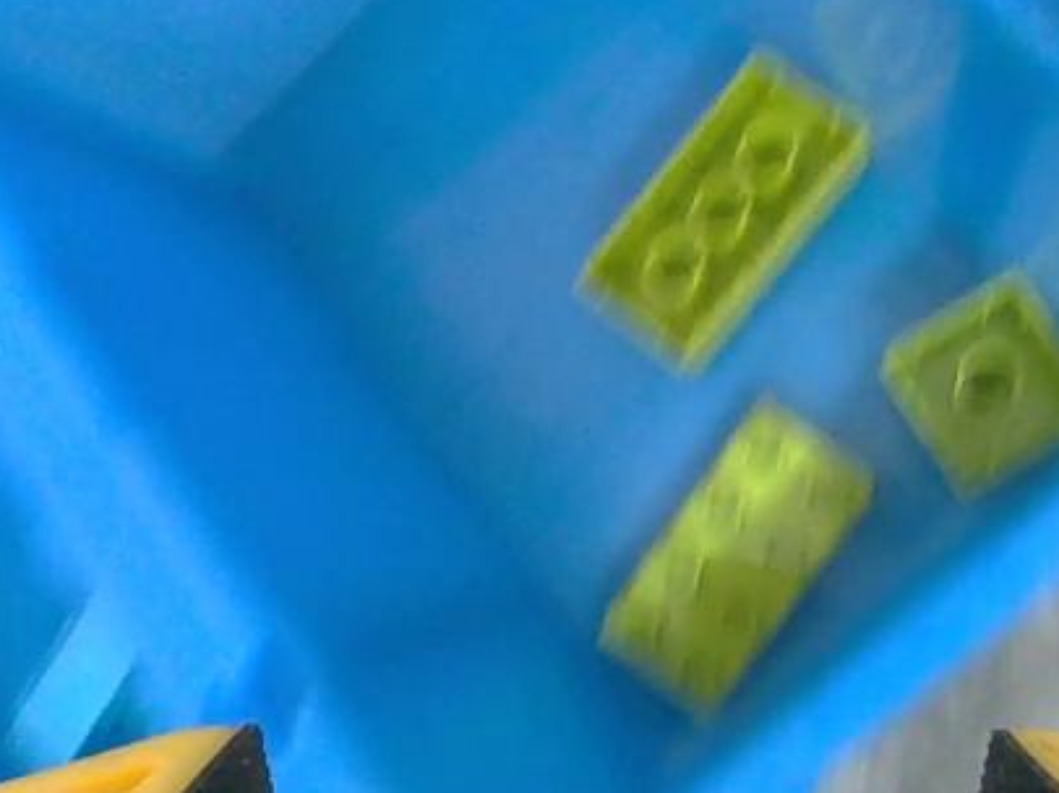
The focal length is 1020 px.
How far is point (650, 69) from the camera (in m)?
0.256
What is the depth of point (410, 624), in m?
0.182
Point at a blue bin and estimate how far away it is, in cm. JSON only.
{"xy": [225, 113], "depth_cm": 27.3}
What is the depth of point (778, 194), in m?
0.230
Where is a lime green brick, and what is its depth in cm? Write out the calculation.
Pixel: (775, 152)
Endpoints: (633, 330), (823, 95)
Apparent span = √((823 − 633)² + (330 − 95)²) = 302 px
Physical span ≈ 6.8 cm
Depth = focal length × physical span ÷ apparent span = 1020 × 6.8 ÷ 302 = 23.0 cm
